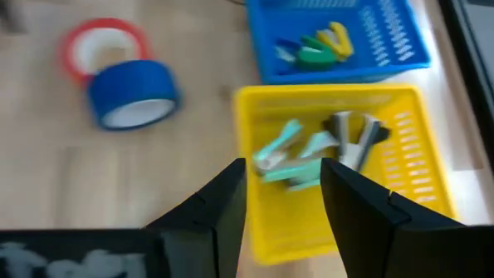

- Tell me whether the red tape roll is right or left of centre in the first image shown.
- left
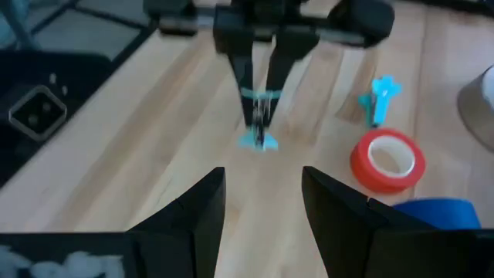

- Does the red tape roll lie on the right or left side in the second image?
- right
